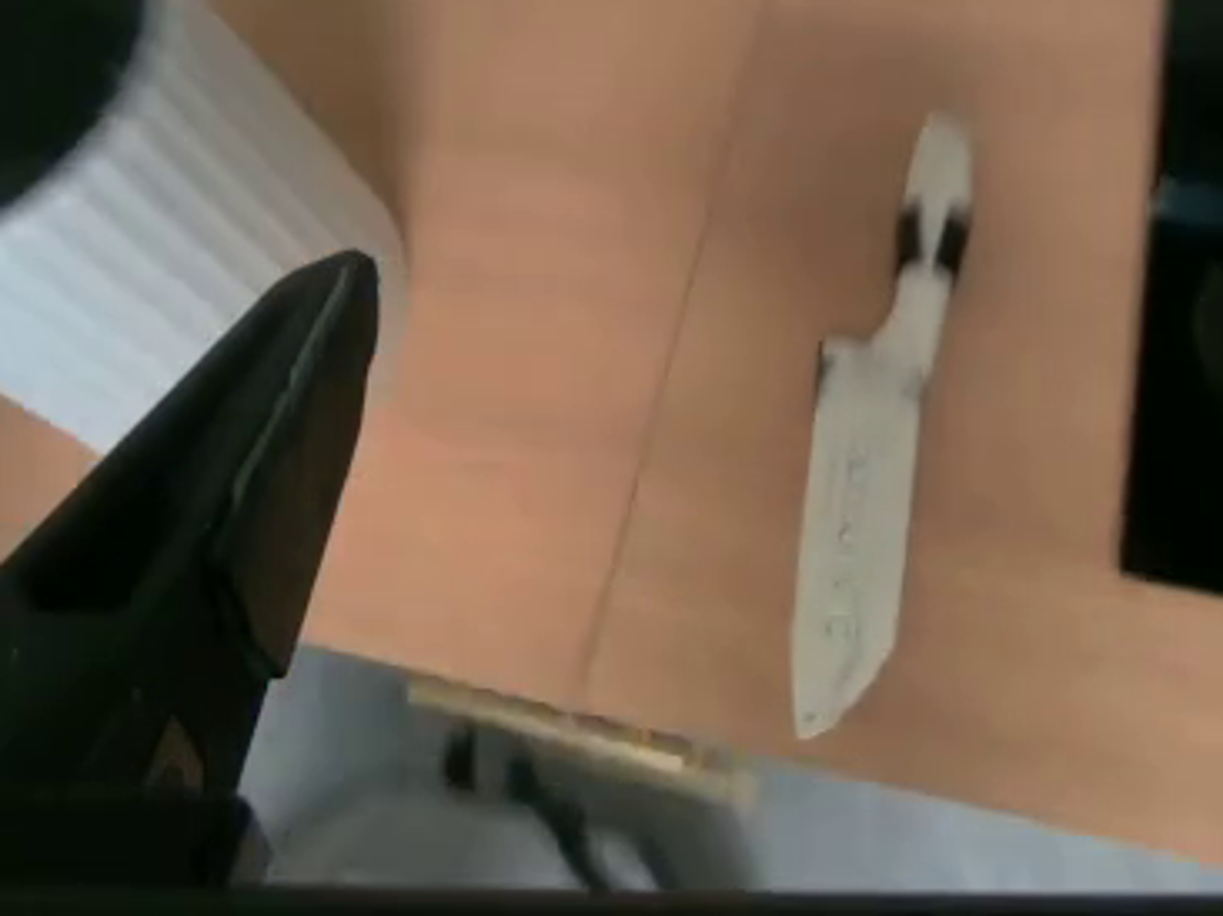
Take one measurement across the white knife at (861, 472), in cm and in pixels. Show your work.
Actual size ≈ 28.1 cm
Edge pixels: (814, 733), (926, 121)
Size in the image = √((926 - 814)² + (733 - 121)²) = 622 px
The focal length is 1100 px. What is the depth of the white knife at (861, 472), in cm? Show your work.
Distance = focal length × actual size / size in the image = 1100 × 28.1 / 622 = 49.7 cm
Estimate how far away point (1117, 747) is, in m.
0.405
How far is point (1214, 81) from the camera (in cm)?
52.0
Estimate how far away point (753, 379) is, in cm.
48.5
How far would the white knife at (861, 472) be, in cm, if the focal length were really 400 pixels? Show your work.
Distance = focal length × actual size / size in the image = 400 × 28.1 / 622 = 18.1 cm
